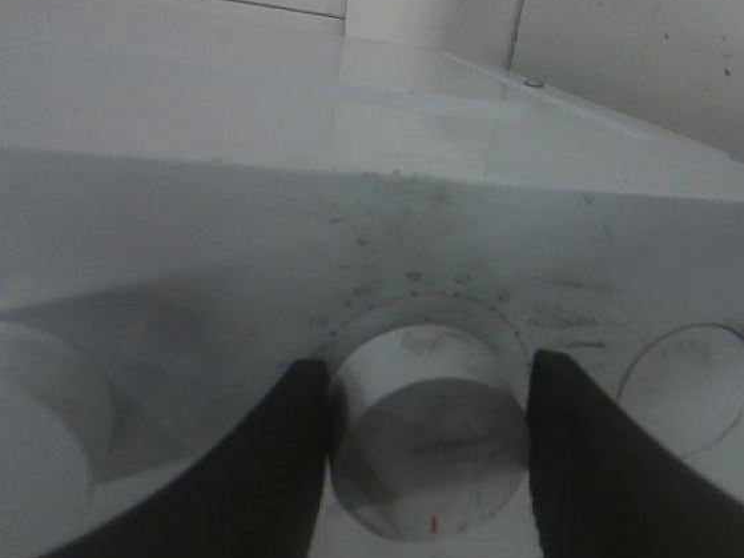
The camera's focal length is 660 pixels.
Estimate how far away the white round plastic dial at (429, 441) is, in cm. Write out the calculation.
True span ≈ 3.8 cm
Endpoints: (429, 324), (429, 540)
Span in the image = 540 - 324 = 216 px
Depth = focal length · true span / span in the image = 660 · 3.8 / 216 = 11.6 cm
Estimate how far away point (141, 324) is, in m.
0.11
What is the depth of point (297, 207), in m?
0.11
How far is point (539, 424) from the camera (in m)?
0.11
